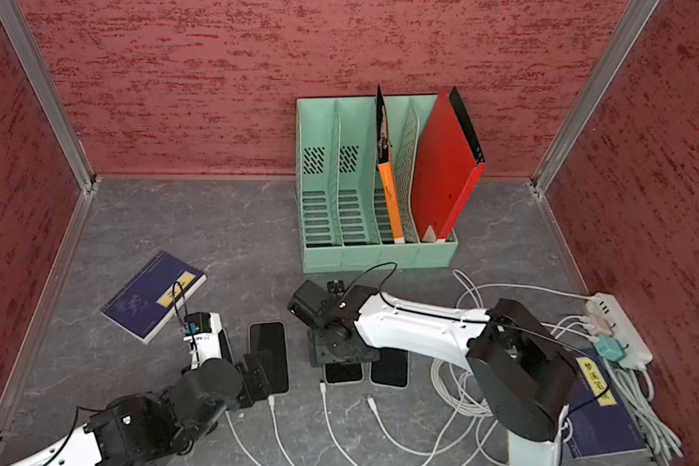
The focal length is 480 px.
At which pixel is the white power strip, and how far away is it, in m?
(637, 355), 0.900 m
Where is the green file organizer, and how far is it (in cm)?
(344, 217), 115.4 cm
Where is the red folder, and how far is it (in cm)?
(443, 161), 99.7 cm
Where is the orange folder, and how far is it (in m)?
(382, 131), 0.900 m
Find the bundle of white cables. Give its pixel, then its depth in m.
(575, 333), 0.924 m
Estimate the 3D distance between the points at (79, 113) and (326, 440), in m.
0.90
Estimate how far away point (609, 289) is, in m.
1.02
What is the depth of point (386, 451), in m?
0.82
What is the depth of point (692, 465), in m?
0.81
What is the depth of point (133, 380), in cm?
89.5
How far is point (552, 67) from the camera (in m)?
1.02
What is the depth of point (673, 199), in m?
0.85
